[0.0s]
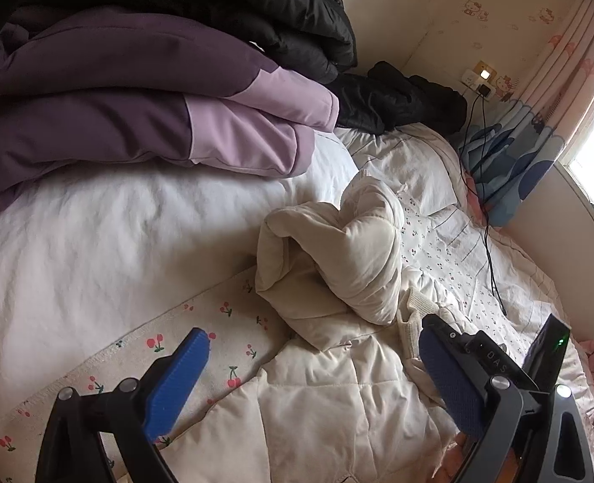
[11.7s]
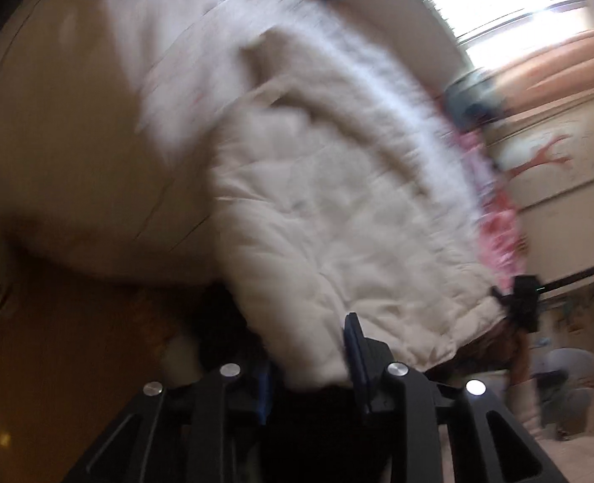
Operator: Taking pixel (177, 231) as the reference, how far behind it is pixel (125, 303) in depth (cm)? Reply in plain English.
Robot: From the camera, pixel (125, 303) is more distant than pixel (177, 231) by 16.7 cm.
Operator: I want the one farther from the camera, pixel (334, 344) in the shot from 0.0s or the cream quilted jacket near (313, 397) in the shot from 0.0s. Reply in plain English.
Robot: Between pixel (334, 344) in the shot from 0.0s and the cream quilted jacket near (313, 397) in the shot from 0.0s, the one lying at greater depth is pixel (334, 344) in the shot from 0.0s.
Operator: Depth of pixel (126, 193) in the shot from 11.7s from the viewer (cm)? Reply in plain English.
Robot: The camera sees pixel (126, 193) in the shot from 11.7s at a depth of 21.8 cm.
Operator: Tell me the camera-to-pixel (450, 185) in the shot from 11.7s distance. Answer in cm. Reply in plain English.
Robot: Pixel (450, 185) in the shot from 11.7s has a depth from the camera of 85.9 cm.
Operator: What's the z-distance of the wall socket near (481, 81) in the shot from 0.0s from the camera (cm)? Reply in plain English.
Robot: The range from the camera to the wall socket near (481, 81) in the shot from 0.0s is 60.5 cm.
